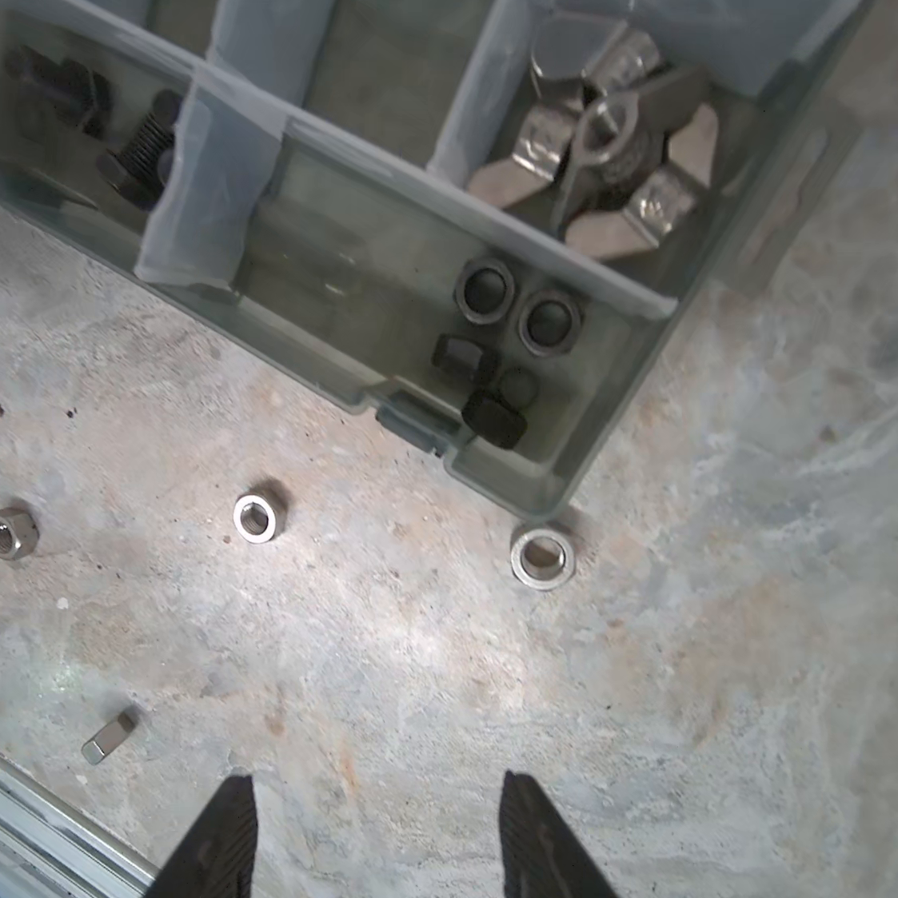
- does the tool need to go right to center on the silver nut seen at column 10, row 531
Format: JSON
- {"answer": false}
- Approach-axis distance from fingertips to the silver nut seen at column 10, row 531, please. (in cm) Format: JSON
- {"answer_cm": 19}
